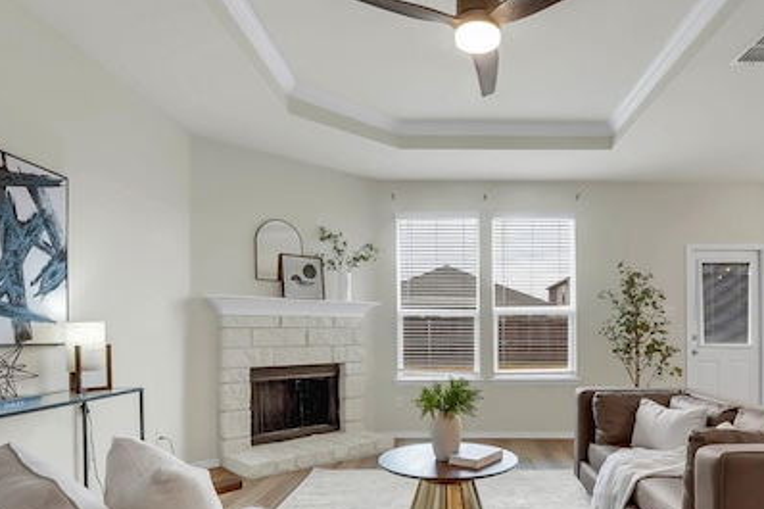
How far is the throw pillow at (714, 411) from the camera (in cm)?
322.5
